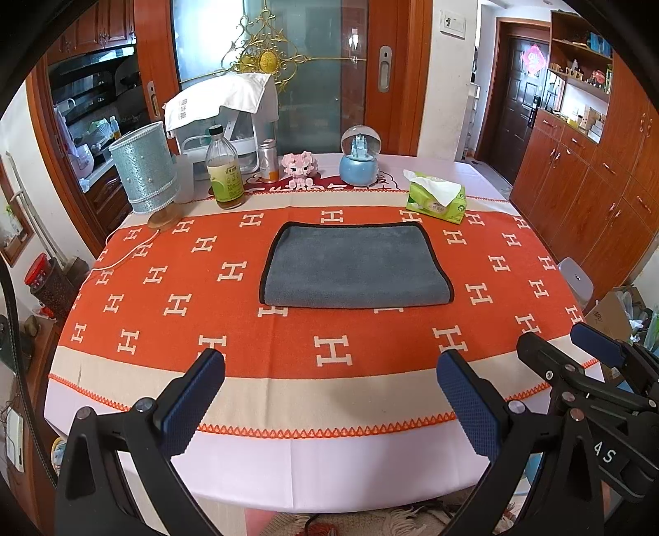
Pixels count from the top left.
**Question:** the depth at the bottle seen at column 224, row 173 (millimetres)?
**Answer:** 480 mm

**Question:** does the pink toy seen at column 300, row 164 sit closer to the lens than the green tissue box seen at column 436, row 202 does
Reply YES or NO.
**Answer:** NO

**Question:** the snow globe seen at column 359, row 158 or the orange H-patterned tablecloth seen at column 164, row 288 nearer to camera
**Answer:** the orange H-patterned tablecloth

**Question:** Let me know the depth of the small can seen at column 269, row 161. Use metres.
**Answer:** 0.589 m

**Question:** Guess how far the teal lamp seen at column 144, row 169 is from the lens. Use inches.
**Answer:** 15.0 in

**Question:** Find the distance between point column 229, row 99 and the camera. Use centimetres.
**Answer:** 47.2 cm

